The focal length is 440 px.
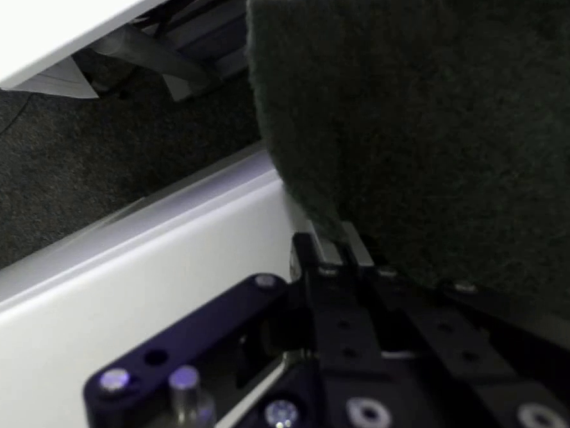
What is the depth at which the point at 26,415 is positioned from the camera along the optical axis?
19.4cm

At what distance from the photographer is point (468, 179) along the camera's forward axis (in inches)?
6.78

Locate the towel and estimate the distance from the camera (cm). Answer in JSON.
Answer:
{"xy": [442, 126], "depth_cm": 17.0}

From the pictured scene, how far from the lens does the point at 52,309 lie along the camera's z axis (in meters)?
0.18

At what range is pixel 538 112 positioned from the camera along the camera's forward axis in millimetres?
168

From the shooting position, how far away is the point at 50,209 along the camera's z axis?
107.9cm

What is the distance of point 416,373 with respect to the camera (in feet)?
0.32

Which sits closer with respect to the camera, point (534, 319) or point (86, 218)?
point (534, 319)

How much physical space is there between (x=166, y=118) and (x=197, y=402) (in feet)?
3.36

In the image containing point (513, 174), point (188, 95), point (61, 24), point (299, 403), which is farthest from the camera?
point (188, 95)

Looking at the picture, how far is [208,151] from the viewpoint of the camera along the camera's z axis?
1.05 meters

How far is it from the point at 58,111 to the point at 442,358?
45.09 inches

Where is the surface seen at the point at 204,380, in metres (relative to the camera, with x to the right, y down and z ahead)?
(-0.018, 0.037, 0.095)

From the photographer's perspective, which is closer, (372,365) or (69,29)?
(372,365)

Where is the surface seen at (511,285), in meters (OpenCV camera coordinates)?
(0.084, 0.027, 0.177)

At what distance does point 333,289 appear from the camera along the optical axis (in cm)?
11.9

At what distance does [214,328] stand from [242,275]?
3.11 inches

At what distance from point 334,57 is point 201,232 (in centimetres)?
8.4
